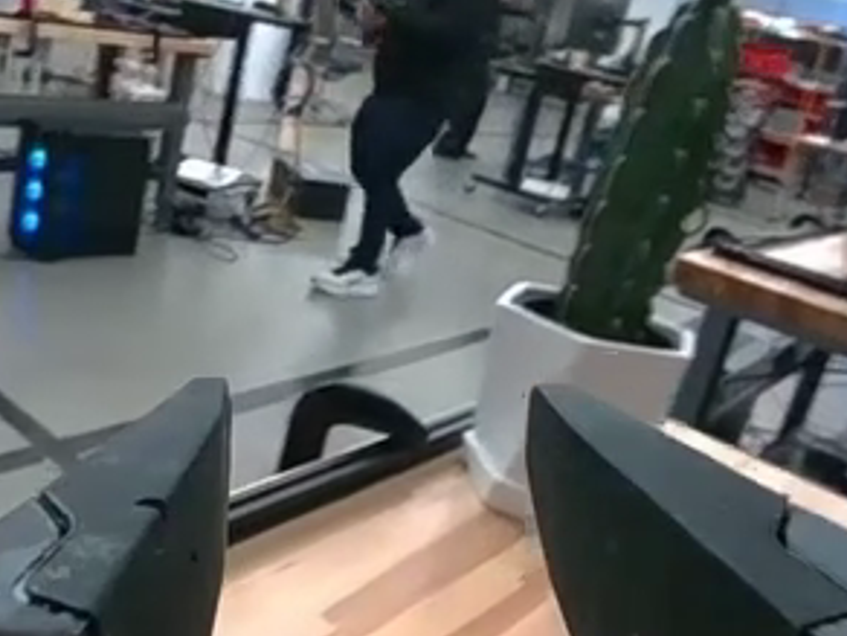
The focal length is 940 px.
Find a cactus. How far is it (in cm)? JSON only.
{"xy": [677, 100], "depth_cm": 58.9}
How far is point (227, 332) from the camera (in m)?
3.235
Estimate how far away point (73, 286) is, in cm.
332.2
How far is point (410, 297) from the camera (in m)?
4.017
